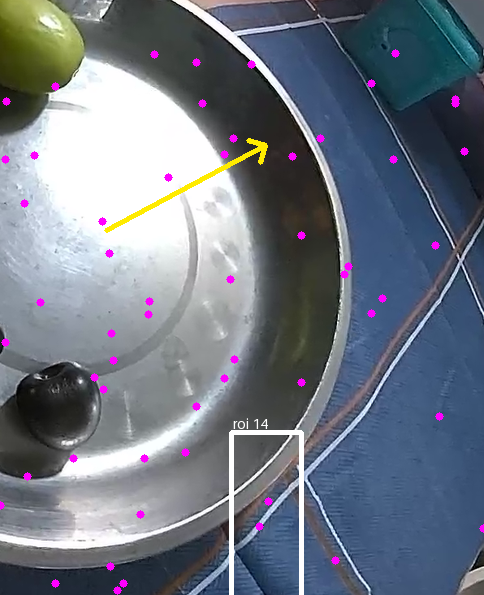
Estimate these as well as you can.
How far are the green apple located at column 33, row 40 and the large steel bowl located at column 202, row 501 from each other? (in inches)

6.8 inches

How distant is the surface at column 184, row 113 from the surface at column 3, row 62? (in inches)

3.6 inches

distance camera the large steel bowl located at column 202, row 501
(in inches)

6.1 inches

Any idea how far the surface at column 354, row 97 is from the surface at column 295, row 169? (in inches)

5.0 inches

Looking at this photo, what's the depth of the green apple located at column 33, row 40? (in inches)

6.0 inches

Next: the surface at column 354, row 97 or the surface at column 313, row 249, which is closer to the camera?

The surface at column 313, row 249

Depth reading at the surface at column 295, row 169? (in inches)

8.8 inches

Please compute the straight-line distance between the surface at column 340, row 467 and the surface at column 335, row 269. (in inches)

3.8 inches

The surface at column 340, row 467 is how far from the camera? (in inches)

9.3 inches

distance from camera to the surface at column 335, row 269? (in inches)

8.4 inches

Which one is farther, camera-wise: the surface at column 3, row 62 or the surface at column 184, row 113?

The surface at column 184, row 113

